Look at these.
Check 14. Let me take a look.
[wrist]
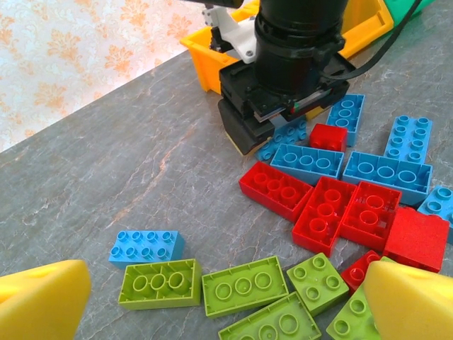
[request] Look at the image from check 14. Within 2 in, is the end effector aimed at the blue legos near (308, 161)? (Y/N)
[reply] N
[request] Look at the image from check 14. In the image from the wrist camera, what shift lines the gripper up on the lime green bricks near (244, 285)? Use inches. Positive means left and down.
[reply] -0.6, 4.1
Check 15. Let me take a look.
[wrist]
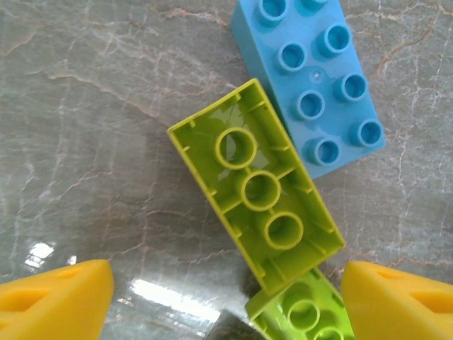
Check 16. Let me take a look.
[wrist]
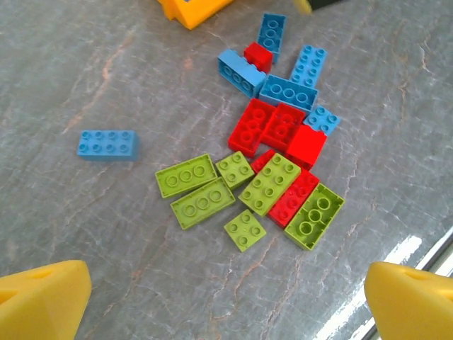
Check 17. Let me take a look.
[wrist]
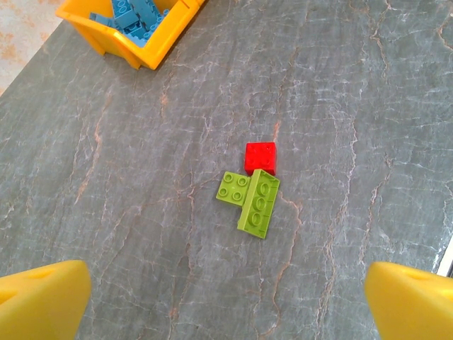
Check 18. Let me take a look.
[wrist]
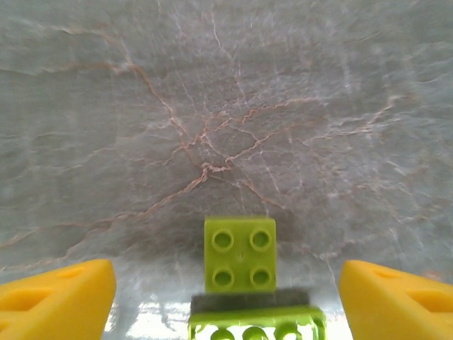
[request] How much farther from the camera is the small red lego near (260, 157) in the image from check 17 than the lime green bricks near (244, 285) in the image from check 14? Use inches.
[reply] 3.1
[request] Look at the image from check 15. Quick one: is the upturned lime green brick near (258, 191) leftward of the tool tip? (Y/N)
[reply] N
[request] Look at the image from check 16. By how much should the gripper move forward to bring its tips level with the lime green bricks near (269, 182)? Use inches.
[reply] 7.2
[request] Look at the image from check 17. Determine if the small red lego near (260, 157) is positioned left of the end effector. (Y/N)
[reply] N
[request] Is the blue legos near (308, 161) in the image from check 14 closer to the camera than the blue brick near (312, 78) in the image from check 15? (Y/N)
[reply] N
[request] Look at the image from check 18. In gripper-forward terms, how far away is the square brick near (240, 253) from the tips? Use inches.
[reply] 1.0
